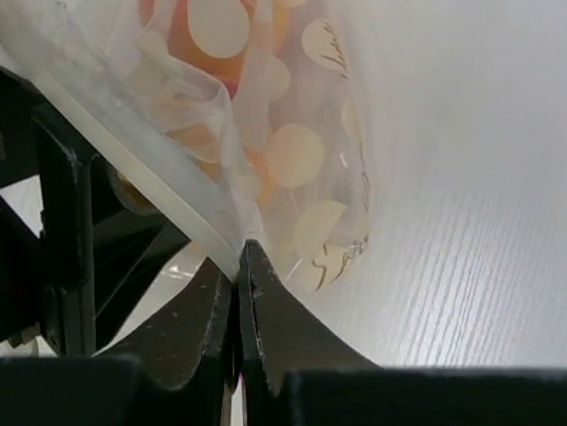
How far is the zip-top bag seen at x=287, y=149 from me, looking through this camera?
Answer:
Approx. 0.282m
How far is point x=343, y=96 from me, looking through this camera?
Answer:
Approx. 0.301m
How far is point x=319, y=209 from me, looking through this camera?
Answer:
Approx. 0.291m
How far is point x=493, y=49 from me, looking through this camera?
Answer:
Approx. 0.303m
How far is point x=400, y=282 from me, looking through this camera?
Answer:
Approx. 0.309m
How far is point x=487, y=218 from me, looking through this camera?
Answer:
Approx. 0.304m
